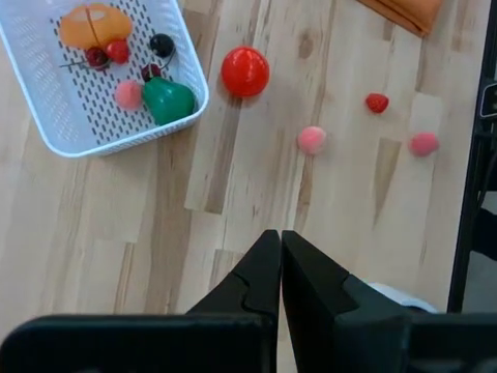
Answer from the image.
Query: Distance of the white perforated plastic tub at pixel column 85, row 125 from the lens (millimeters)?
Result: 364 mm.
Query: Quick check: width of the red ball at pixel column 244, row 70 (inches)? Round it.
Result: 2 in.
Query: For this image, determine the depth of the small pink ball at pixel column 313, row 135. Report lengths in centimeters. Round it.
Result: 39 cm.
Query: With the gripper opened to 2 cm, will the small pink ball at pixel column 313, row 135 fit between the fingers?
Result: No.
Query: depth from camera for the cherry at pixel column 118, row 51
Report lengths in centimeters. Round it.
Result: 36 cm.
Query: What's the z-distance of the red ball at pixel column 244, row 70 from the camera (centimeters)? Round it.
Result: 36 cm.
